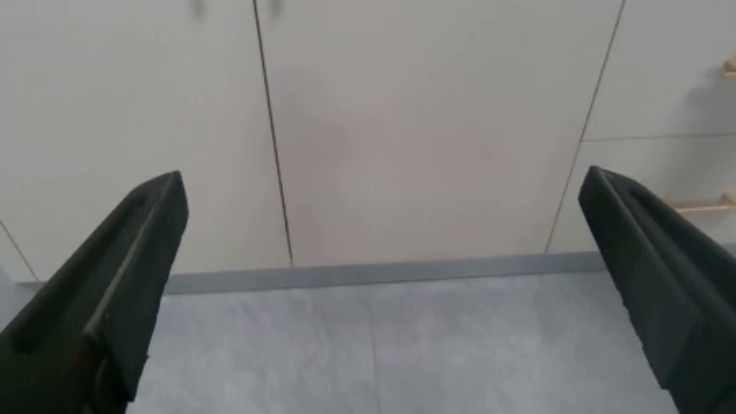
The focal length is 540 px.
Of point (627,378) and the cabinet doors at pixel (268,75), nearest the camera position is the cabinet doors at pixel (268,75).
Point (167,121) has a depth from the camera of 64.6 cm.
The distance from the camera to point (509,72) is 65.3 cm.
The camera is separated from point (297,242) by 81.2 cm.
The nearer to the camera, of point (558,124) and point (164,79), is point (164,79).
The distance between the lens and point (555,351) is 86.4 cm.
